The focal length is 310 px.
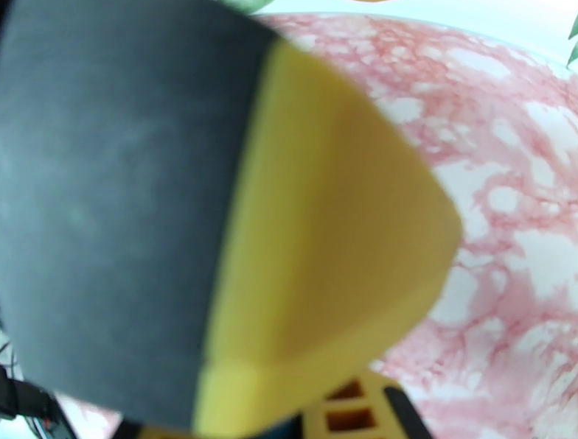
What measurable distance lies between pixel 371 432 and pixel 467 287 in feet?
0.608

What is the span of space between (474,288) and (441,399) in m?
0.085

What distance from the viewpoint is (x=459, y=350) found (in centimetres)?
17.7

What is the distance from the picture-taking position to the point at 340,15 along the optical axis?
0.374 meters

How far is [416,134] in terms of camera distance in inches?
10.13

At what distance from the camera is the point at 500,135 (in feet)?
0.736

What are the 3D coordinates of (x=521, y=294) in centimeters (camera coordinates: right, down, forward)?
(17.6, 5.8, 17.2)

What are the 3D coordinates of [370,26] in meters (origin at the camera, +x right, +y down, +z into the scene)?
(0.113, -0.257, 0.341)

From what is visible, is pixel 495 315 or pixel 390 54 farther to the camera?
pixel 390 54

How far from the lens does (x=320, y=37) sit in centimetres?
36.3

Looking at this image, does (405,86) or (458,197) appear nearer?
(458,197)

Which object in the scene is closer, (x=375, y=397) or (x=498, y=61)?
(x=375, y=397)

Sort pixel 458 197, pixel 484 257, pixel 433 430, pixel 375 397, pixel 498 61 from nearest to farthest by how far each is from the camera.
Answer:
pixel 375 397 < pixel 433 430 < pixel 484 257 < pixel 458 197 < pixel 498 61

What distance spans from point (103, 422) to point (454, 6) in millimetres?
683

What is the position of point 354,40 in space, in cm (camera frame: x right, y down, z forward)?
(8.6, -22.8, 33.9)

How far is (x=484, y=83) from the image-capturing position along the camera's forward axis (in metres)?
0.250

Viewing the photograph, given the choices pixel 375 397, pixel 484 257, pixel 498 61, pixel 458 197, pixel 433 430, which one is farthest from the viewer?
pixel 498 61

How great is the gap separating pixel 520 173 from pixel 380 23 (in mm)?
274

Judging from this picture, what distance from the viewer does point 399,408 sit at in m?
0.056

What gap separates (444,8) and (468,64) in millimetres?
116

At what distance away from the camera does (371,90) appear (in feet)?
0.971

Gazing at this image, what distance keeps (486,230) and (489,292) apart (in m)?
0.050

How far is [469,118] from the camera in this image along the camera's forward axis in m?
0.243
